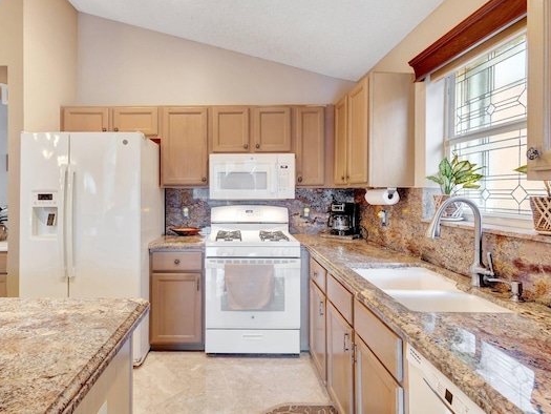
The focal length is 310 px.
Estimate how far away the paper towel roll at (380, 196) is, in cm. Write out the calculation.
Edge pixels: (364, 197), (399, 196)
Actual size ≈ 23.1 cm
Size in the image = √((399 - 364)² + (197 - 196)²) = 35 px
Distance from the camera = focal length × actual size / size in the image = 310 × 23.1 / 35 = 204.6 cm
